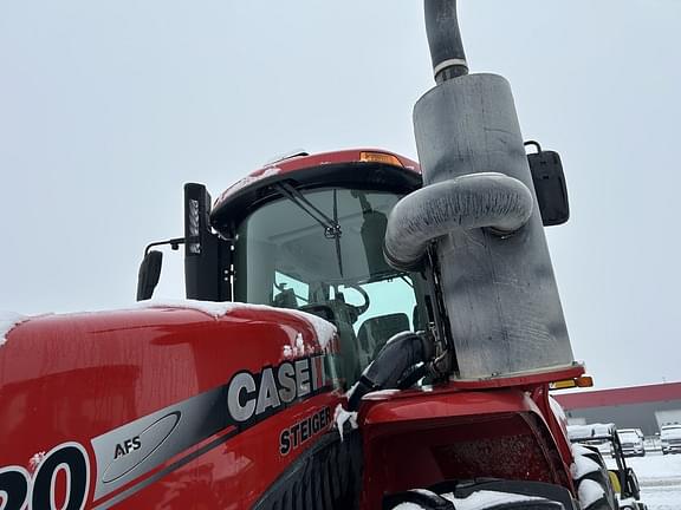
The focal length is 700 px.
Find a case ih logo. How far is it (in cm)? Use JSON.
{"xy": [274, 387], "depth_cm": 322.1}
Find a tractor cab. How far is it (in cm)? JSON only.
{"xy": [311, 247], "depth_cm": 476.9}
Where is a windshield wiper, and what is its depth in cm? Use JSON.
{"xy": [317, 215], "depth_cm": 476.3}
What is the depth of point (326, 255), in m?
4.725
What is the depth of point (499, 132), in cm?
416.1
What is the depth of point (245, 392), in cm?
301.5
